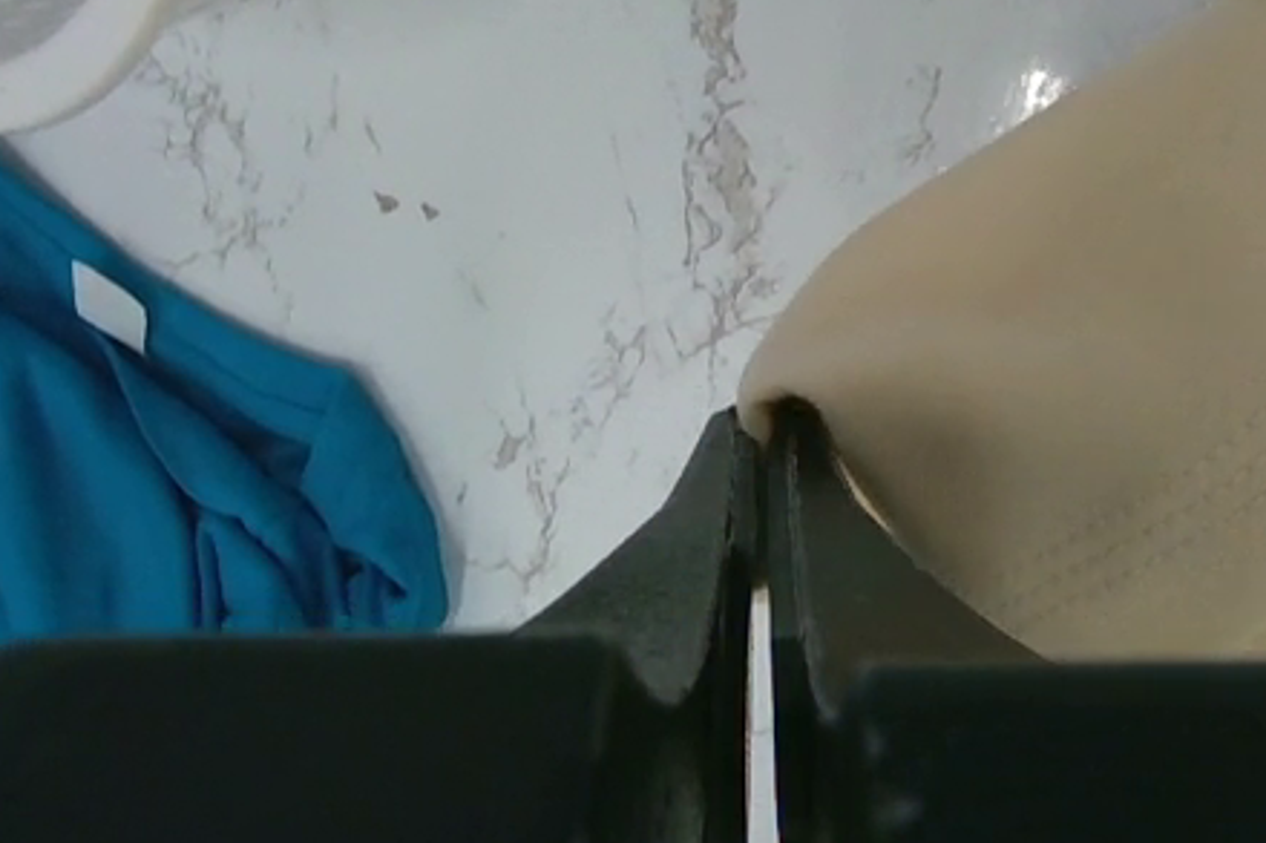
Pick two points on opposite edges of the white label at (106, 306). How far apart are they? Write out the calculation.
Real size ≈ 2.5 cm
Opposite edges: (72, 284), (144, 332)
Apparent size = √((144 - 72)² + (332 - 284)²) = 87 px
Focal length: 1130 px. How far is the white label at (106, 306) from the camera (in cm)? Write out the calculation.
Depth = focal length · real size / apparent size = 1130 · 2.5 / 87 = 32.5 cm
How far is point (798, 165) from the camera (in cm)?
22.8
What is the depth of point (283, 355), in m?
0.297
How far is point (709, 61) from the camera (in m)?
0.230
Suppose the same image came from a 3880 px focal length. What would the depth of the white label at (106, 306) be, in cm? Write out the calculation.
Depth = focal length · real size / apparent size = 3880 · 2.5 / 87 = 111.5 cm
